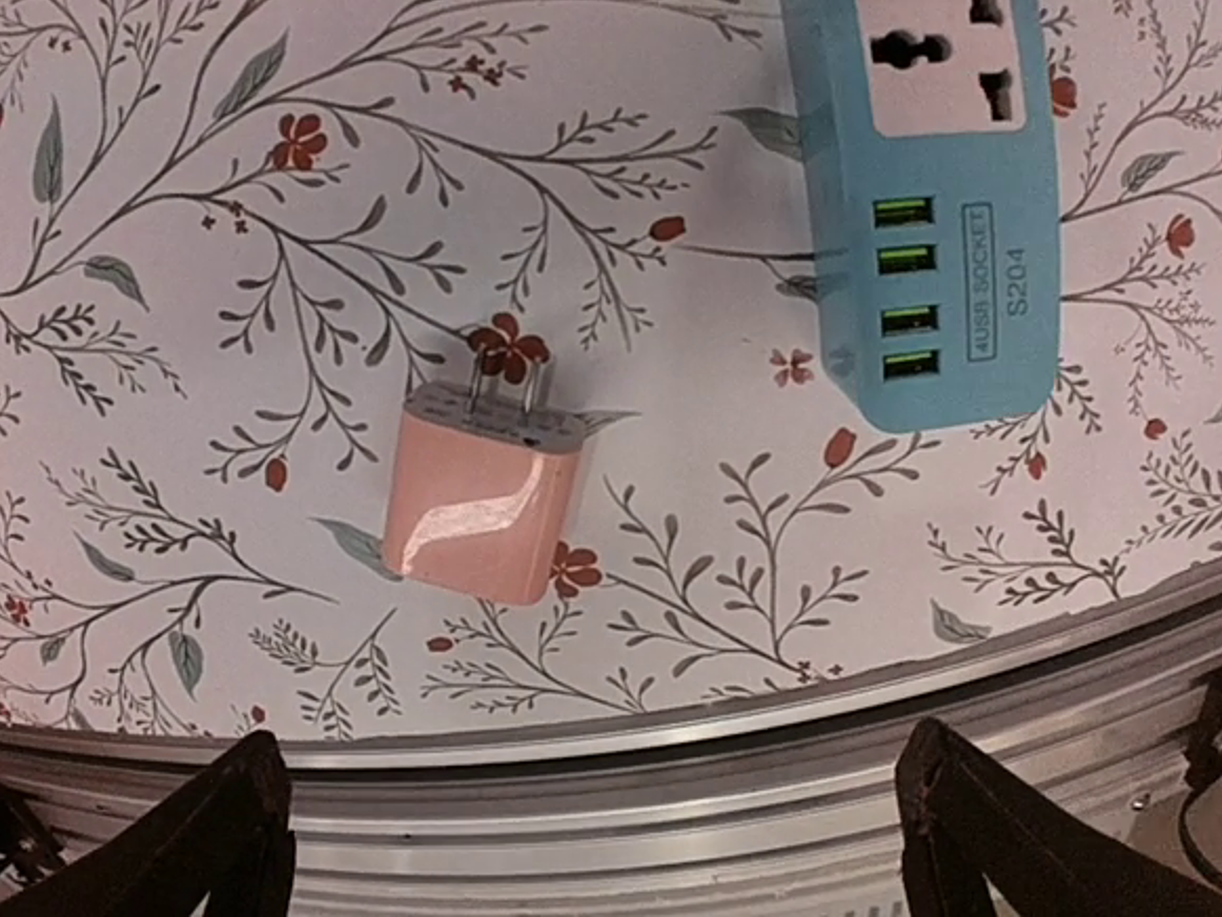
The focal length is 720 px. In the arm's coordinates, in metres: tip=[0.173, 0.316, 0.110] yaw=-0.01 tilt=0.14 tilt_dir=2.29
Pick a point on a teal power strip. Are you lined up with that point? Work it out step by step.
Teal power strip: at (911, 13)
Where the gripper would land: (625, 493)
Gap right in the picture: about 0.058 m
Gap up in the picture: about 0.113 m
Picture right, in the arm's axes = (cos(yaw), sin(yaw)) = (cos(-0.01), sin(-0.01)) = (1.000, -0.010)
Picture up, in the arm's axes = (-sin(yaw), cos(yaw)) = (0.010, 1.000)
Move = gap right * picture right + gap up * picture up = 0.058 * (1.000, -0.010) + 0.113 * (0.010, 1.000) = (0.059, 0.112) m
Target = tip + move = (0.173, 0.316) + (0.059, 0.112) = (0.232, 0.428) m
Length of the move = sqrt(0.059^2 + 0.112^2) = 0.127 m
Lined up (within 0.02 m)? 0.127 >= 0.02, so no
